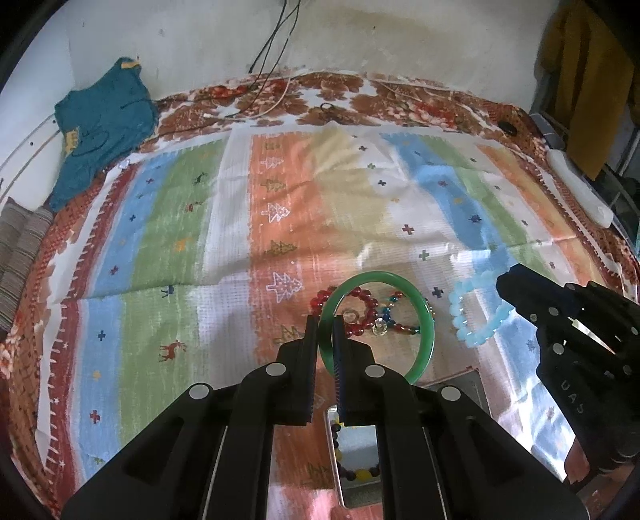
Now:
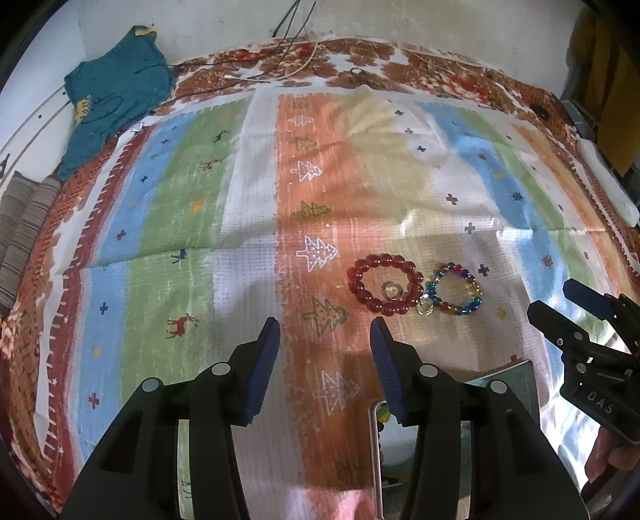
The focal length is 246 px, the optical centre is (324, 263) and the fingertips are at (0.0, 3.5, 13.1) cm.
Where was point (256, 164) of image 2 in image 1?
[232, 206]
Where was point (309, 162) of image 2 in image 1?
[278, 204]
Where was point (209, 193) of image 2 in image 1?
[191, 234]
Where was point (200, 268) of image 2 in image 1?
[185, 302]
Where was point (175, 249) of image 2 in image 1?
[164, 285]
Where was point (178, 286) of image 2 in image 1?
[167, 317]
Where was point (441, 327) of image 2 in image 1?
[395, 345]
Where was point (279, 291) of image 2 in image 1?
[253, 320]
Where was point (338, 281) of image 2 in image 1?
[303, 310]
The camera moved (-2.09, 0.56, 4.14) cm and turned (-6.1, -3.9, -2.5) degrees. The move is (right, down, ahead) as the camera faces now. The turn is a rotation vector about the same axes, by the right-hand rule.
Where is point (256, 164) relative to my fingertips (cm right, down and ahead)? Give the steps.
Same point in image 1: (232, 206)
Lens distortion: too large to triangulate
Estimated depth ~ 31.4 cm
Right of the camera ~ -9.4 cm
Down from the camera ~ -13.8 cm
From the fingertips = (right, down, depth) - fingertips = (-9.4, -13.8, 31.4) - (0.0, 3.5, 13.1) = (-9.4, -17.3, 18.3) cm
Is that point where the fingertips would close? no
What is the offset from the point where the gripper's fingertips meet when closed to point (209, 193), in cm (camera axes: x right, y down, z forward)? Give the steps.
Same point in image 1: (191, 234)
Lens distortion: too large to triangulate
Estimated depth ~ 28.6 cm
Right of the camera ~ -15.0 cm
Down from the camera ~ -9.1 cm
From the fingertips = (right, down, depth) - fingertips = (-15.0, -9.1, 28.6) - (0.0, 3.5, 13.1) = (-15.0, -12.6, 15.5) cm
Is that point where the fingertips would close? no
